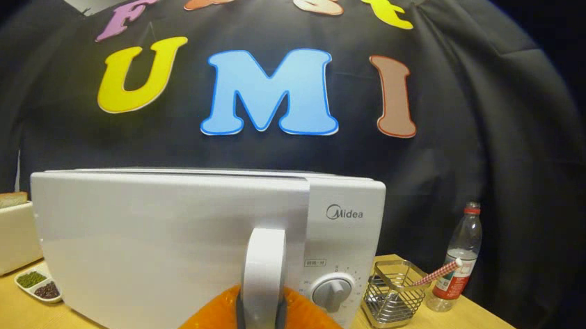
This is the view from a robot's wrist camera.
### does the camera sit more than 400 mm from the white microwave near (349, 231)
no

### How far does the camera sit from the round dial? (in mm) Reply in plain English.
I'd say 171 mm.

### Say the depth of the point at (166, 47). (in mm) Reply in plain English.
About 545 mm.

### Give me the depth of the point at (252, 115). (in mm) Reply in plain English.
544 mm.

